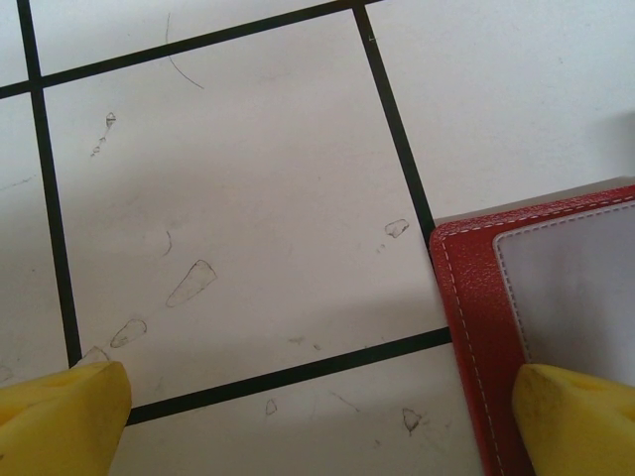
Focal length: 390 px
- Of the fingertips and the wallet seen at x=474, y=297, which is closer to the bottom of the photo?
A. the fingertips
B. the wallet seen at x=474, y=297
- A.
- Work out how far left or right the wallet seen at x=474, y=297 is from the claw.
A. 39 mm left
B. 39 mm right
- B.
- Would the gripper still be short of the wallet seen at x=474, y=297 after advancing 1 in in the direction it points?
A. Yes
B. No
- B.
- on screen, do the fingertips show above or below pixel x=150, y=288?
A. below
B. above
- A.
